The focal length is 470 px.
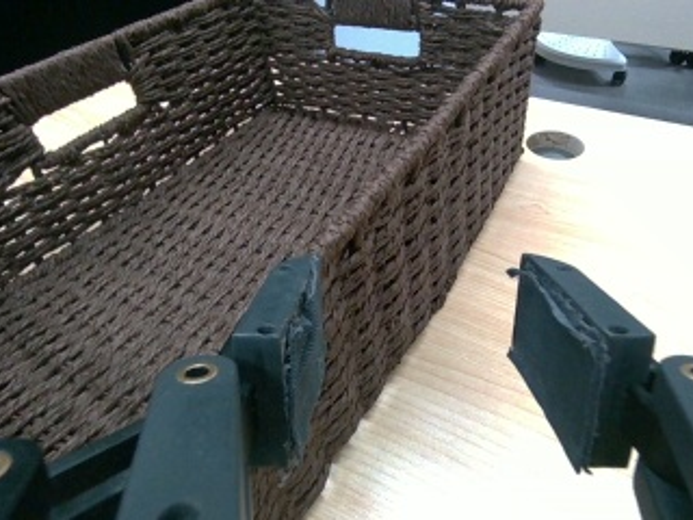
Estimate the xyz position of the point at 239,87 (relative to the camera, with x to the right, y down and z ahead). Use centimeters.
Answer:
(-6.7, -10.9, 30.3)

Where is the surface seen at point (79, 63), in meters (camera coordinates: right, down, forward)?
(-0.101, -0.075, 0.185)

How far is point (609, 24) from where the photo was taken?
1298 mm

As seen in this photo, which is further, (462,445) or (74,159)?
(74,159)

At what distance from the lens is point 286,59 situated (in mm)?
300

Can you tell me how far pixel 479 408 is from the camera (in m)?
0.179

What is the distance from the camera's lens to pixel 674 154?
0.274m

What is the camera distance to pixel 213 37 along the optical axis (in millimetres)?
273

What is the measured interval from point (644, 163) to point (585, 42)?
6.000ft

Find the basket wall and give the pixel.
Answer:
[432, 217]

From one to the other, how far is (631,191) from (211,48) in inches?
9.97

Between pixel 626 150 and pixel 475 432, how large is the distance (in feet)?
0.701

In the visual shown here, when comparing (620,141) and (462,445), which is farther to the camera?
(620,141)

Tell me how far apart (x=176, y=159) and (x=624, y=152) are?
0.896 feet

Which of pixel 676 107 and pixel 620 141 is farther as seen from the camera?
pixel 676 107

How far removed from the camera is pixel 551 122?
12.13 inches

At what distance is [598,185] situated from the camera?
0.864ft

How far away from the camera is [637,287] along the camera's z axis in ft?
0.697
